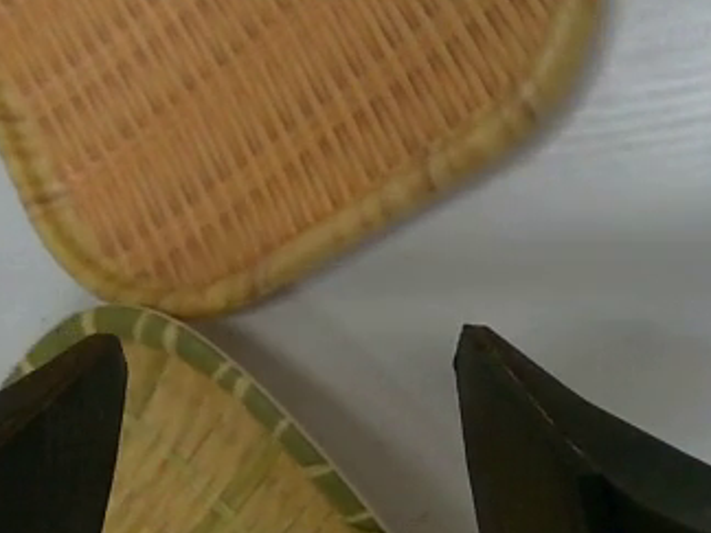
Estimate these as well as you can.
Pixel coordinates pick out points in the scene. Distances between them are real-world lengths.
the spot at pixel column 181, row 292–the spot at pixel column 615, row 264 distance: 12.4 centimetres
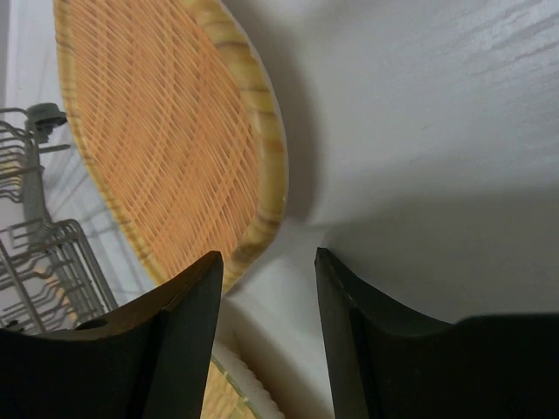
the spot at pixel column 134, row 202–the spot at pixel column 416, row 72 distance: 21.0 centimetres
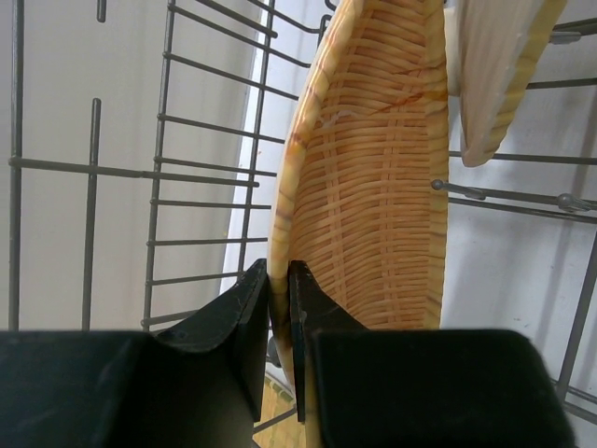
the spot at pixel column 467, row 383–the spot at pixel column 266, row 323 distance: 9.9 centimetres
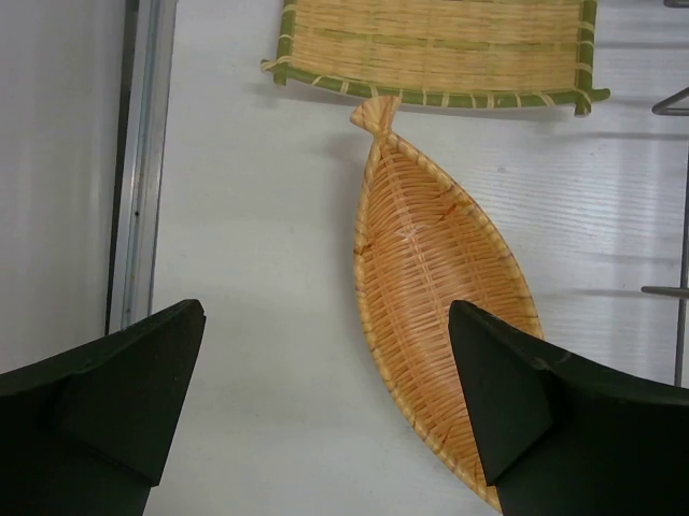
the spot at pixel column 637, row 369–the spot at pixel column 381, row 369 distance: 18.0 centimetres
